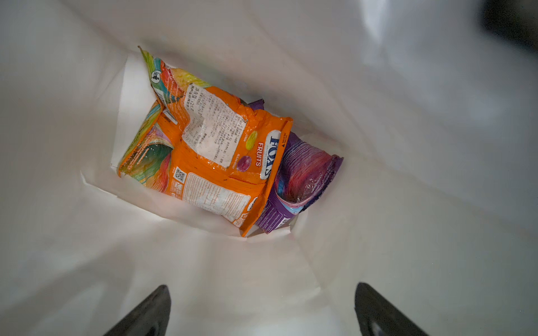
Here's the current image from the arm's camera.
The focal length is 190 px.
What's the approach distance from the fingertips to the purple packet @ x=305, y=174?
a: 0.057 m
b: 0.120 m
b
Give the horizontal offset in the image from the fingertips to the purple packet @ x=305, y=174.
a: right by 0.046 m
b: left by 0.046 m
a
